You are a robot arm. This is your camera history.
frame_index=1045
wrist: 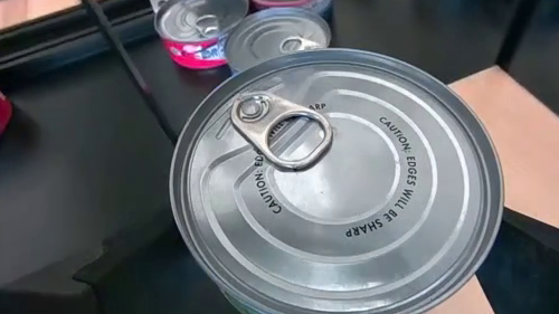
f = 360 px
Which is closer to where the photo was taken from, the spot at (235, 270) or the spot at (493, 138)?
The spot at (235, 270) is nearer the lens.

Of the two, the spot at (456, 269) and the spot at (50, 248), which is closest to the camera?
The nearer one is the spot at (456, 269).

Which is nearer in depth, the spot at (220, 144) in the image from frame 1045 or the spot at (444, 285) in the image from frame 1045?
Pretty sure it's the spot at (444, 285) in the image from frame 1045.

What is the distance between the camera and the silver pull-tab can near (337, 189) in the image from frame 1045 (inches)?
Approximately 3.5 inches.

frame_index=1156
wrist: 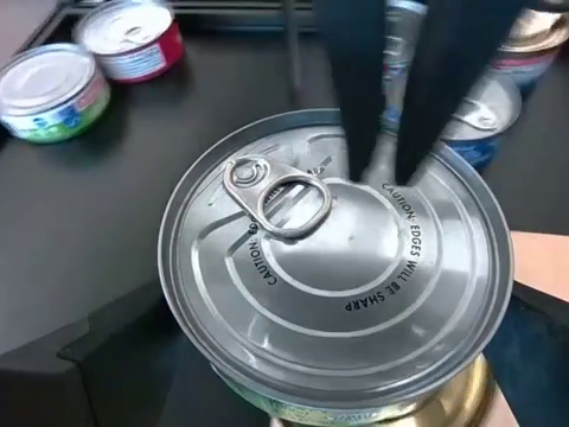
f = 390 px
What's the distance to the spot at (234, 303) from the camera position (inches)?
It's 3.2 inches away.

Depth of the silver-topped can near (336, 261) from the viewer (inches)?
That's 3.3 inches.

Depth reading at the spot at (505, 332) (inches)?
Roughly 3.3 inches.

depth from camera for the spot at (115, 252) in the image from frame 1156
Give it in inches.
9.9 inches.

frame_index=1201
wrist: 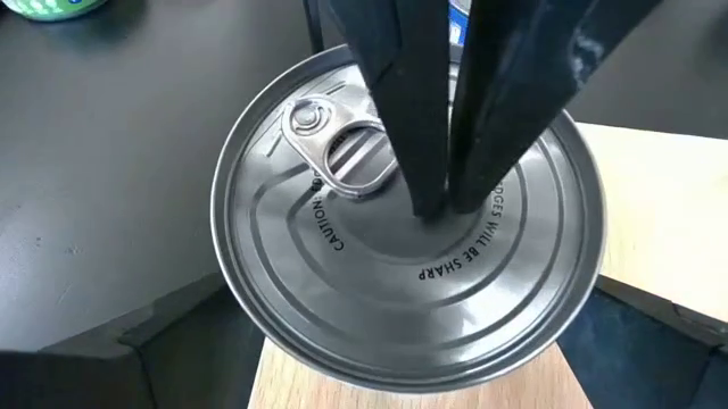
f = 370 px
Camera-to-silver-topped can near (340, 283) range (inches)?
The depth is 3.2 inches.

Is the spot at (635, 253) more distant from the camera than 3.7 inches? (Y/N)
Y

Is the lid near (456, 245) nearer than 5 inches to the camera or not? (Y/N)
Y

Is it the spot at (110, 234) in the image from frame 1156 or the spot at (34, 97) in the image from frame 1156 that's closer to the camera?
The spot at (110, 234) in the image from frame 1156 is the nearer one.

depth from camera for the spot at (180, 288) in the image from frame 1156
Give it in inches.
Depth: 3.4 inches.

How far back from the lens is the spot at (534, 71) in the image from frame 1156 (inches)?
Around 11.1 inches.

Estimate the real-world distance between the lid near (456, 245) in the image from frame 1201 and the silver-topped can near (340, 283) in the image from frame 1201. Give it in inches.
They're about 1.1 inches apart.

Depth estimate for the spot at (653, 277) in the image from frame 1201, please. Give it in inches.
Depth: 5.3 inches.

